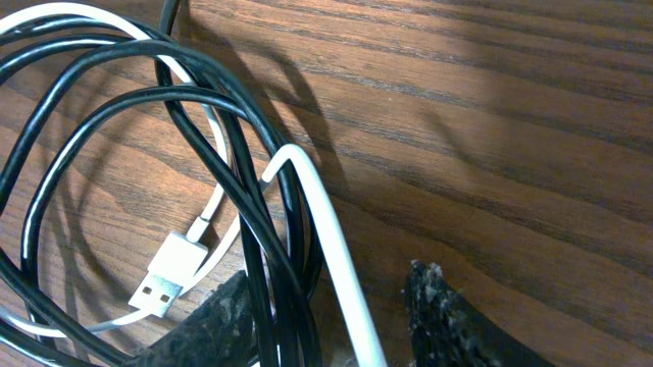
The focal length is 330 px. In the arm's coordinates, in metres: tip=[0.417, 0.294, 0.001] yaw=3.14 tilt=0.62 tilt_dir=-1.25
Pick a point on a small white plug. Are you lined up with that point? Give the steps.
Small white plug: at (180, 255)
Spot straight below the gripper: (322, 303)
Offset right in the image ≈ -0.051 m
Offset up in the image ≈ 0.012 m
Image right, in the arm's axes = (cos(yaw), sin(yaw)) = (cos(3.14), sin(3.14)) = (-1.000, 0.002)
Image up, in the arm's axes = (-sin(yaw), cos(yaw)) = (-0.002, -1.000)
Move = offset right × image right + offset up × image up = -0.051 × (-1.000, 0.002) + 0.012 × (-0.002, -1.000) = (0.051, -0.012) m
Target = tip + move = (0.417, 0.294) + (0.051, -0.012) = (0.468, 0.282) m
Distance to move = √(0.051² + (-0.012)²) = 0.052 m
Lined up (within 0.02 m)? 0.052 ≥ 0.02, so no
